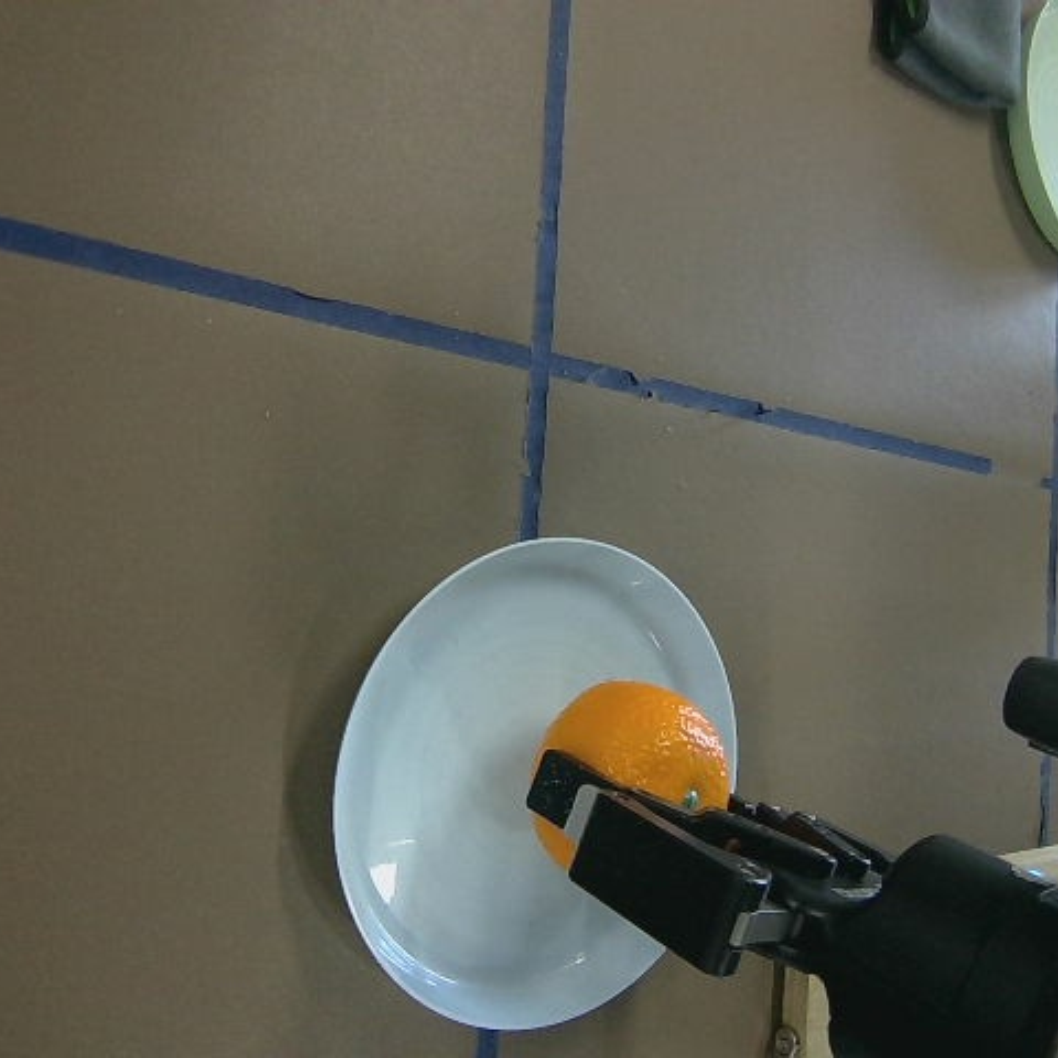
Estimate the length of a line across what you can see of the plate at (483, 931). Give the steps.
Real size ≈ 18.5 cm
Edge pixels: (433, 1008), (620, 551)
Size in the image = sqrt((620 - 433)^2 + (1008 - 551)^2) = 494 px
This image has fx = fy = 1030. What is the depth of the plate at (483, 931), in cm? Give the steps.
Distance = focal length * real size / size in the image = 1030 * 18.5 / 494 = 38.6 cm
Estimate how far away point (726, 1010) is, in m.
0.476
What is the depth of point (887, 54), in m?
0.560
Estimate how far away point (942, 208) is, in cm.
59.1
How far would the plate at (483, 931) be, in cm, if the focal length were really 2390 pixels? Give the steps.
Distance = focal length * real size / size in the image = 2390 * 18.5 / 494 = 89.5 cm
